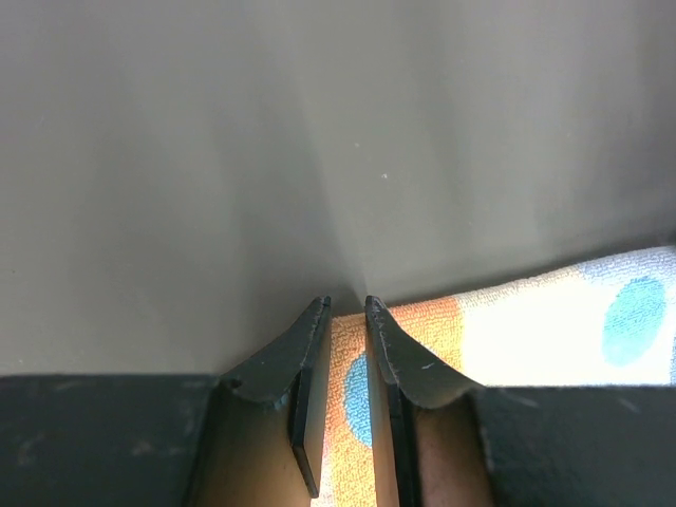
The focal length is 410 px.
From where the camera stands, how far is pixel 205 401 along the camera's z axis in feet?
0.110

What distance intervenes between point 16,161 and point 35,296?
0.129ft

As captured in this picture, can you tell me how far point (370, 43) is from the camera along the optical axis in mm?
145

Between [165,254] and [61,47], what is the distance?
65mm

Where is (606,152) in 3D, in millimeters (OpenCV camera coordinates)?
(121, -47, 187)

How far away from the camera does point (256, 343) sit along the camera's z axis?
0.145 metres

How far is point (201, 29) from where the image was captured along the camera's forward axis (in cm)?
12.7

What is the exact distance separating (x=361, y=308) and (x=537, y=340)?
8.1 cm

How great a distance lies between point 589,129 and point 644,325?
0.098m

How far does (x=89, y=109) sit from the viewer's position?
0.120m

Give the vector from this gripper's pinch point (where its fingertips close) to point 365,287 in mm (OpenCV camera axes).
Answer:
(8, -6, 7)

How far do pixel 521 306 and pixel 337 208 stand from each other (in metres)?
0.089

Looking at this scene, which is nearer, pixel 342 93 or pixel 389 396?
pixel 389 396

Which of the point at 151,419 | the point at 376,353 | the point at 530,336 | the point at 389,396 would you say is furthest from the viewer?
the point at 530,336

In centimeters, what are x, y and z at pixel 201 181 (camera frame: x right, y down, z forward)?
(-4.6, -2.4, 13.2)

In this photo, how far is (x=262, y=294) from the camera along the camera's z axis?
14.4 cm

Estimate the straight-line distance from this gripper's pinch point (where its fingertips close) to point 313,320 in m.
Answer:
0.034

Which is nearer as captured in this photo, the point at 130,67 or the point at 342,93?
the point at 130,67

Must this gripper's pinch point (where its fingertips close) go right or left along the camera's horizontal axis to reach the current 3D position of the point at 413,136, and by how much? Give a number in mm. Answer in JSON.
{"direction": "right", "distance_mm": 25}

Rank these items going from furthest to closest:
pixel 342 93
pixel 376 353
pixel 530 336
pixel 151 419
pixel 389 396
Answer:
pixel 530 336, pixel 342 93, pixel 376 353, pixel 389 396, pixel 151 419

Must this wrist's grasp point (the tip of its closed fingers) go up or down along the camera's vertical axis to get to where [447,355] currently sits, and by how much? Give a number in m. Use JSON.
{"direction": "down", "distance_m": 0.021}

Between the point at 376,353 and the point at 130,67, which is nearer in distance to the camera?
the point at 376,353

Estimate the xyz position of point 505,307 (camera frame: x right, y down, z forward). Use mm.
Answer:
(67, 22, 169)

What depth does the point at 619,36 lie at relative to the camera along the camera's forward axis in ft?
0.594

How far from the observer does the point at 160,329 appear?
0.439 feet

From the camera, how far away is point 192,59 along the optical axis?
0.417 feet

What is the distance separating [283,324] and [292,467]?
0.285ft
